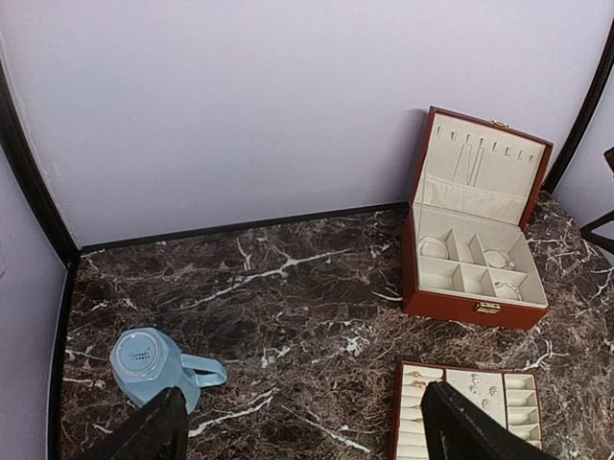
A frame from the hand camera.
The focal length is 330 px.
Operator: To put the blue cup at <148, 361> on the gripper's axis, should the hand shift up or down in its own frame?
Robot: down
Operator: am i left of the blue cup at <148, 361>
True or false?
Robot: false
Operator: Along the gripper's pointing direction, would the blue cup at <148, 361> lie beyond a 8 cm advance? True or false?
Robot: true
